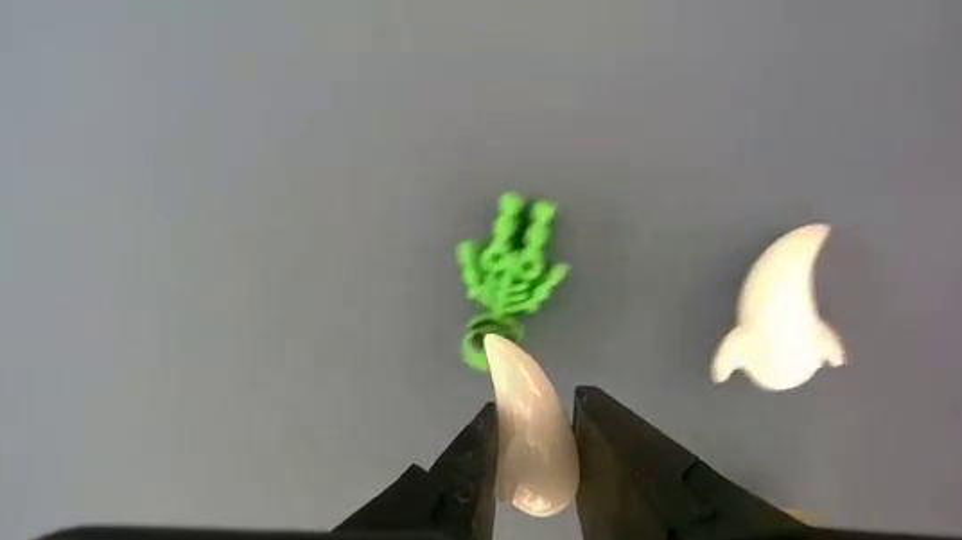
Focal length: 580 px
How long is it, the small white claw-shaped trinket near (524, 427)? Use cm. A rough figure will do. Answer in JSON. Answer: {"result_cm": 3}
